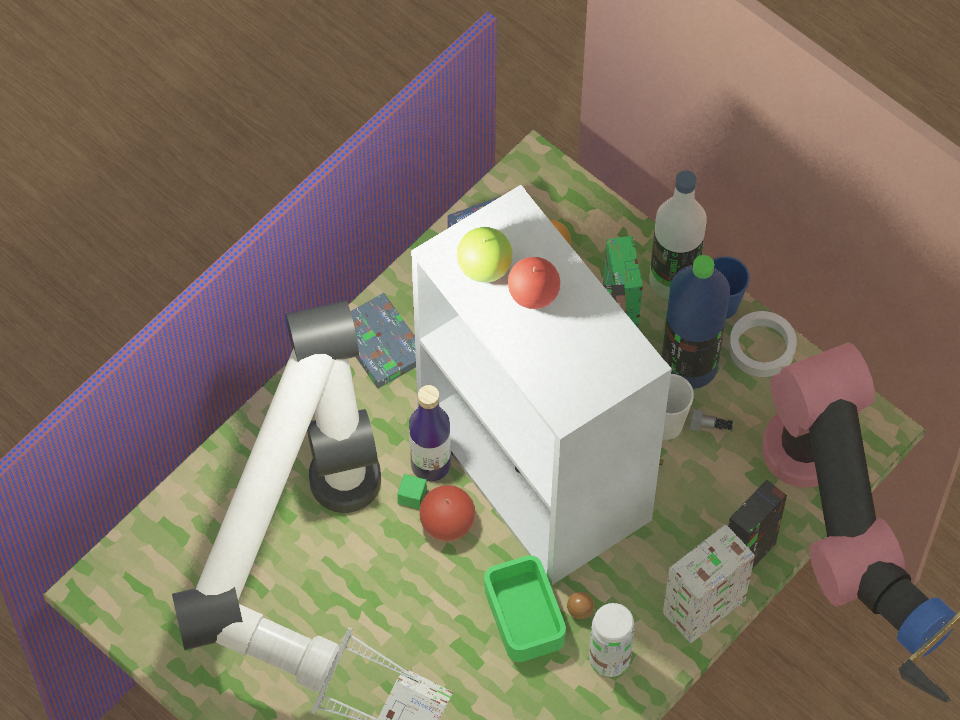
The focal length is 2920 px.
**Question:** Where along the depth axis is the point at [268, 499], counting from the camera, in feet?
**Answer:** 13.5 feet

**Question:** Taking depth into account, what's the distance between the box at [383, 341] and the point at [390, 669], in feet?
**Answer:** 1.7 feet

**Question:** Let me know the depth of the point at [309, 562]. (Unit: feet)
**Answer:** 14.2 feet

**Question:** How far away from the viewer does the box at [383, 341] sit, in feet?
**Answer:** 14.6 feet

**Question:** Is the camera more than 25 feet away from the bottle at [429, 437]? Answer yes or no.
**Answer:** no

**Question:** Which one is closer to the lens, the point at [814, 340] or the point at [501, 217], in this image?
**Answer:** the point at [501, 217]

